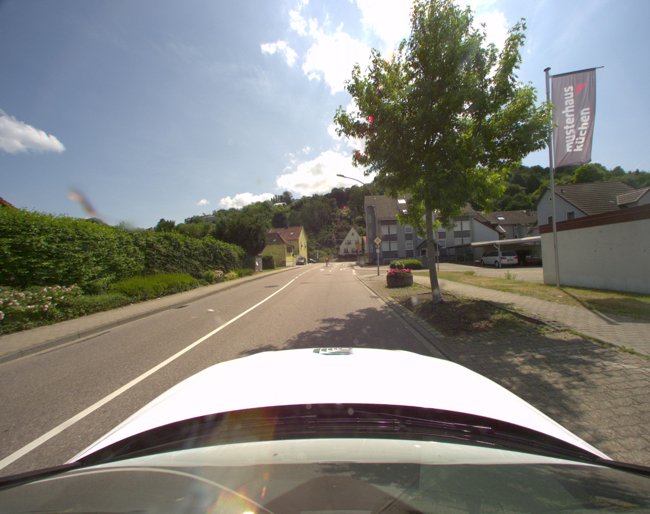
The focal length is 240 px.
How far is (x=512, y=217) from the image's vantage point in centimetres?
5426

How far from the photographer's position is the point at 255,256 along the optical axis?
26.8 metres

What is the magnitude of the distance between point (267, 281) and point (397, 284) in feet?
35.8

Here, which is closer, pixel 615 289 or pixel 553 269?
pixel 615 289

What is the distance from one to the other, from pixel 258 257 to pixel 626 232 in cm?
2797

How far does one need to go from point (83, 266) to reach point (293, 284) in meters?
8.88

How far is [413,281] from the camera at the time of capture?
12191 millimetres

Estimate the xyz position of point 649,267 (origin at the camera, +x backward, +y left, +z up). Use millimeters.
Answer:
(-6290, -8284, -305)

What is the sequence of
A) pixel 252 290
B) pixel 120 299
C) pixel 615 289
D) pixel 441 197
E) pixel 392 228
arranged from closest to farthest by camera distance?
pixel 441 197 < pixel 615 289 < pixel 120 299 < pixel 252 290 < pixel 392 228

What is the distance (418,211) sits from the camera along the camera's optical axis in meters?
8.13

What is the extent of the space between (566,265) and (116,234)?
1714 centimetres

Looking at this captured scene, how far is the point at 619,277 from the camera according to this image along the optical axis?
6.95 metres

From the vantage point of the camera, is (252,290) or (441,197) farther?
(252,290)

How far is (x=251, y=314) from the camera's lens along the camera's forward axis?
664cm

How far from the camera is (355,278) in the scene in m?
17.7

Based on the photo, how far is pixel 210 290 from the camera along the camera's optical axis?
1279 centimetres

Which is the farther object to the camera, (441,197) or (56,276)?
(56,276)

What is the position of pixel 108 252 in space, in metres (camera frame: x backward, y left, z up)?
(-9.24, 8.39, 0.11)

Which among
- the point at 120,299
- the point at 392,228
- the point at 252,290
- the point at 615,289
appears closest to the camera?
the point at 615,289

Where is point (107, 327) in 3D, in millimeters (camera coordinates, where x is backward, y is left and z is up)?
(-6268, 5732, -1824)

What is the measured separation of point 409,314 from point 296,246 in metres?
54.5

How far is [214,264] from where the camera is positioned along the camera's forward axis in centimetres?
1787

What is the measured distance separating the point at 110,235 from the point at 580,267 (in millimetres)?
16560
